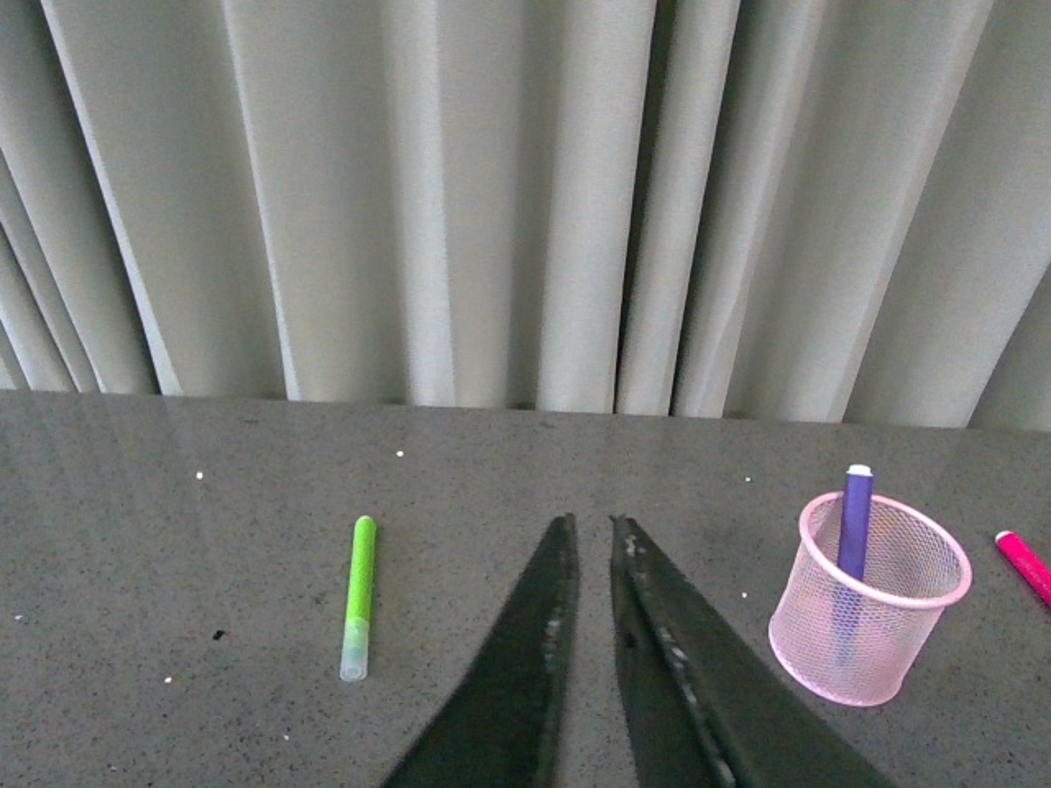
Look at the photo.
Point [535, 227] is 18.0 cm above the table.
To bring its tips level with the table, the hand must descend 27.4 cm.
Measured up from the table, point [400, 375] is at 1.6 cm.
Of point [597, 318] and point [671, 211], point [671, 211] is higher.
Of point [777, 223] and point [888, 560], point [777, 223] is higher.
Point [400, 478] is 0.0 cm above the table.
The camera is 34.4 cm above the table.
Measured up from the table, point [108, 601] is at 0.0 cm.
